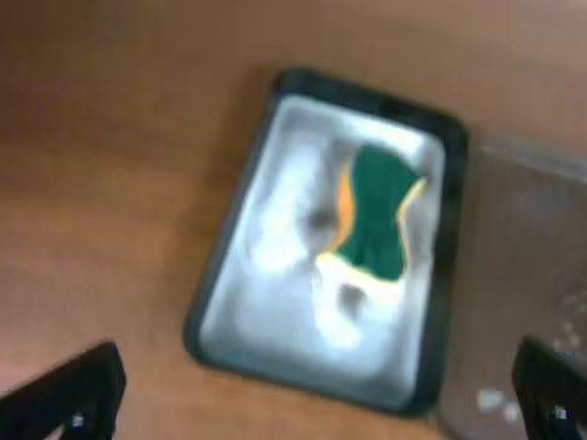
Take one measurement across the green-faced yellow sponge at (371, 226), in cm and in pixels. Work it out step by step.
True size ≈ 11.9 cm
Opposite edges: (356, 286), (391, 155)
Size in pixels = √((391 − 356)² + (286 − 155)²) = 136 px
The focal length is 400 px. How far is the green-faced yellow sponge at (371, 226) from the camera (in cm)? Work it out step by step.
Depth = focal length × true size ÷ size in pixels = 400 × 11.9 ÷ 136 = 35.0 cm
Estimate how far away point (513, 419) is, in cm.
31.7
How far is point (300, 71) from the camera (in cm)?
37.9
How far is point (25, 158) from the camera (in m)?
0.33
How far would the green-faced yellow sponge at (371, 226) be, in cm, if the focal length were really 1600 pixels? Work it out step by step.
Depth = focal length × true size ÷ size in pixels = 1600 × 11.9 ÷ 136 = 140.0 cm
